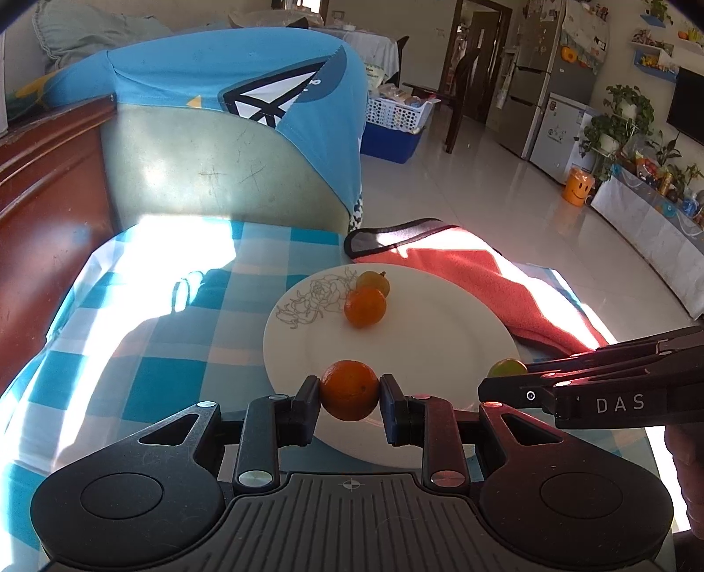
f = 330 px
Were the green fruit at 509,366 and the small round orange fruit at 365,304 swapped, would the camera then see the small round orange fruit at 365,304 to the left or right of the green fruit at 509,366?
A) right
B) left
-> A
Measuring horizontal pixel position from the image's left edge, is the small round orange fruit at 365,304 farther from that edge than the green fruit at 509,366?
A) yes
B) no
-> B
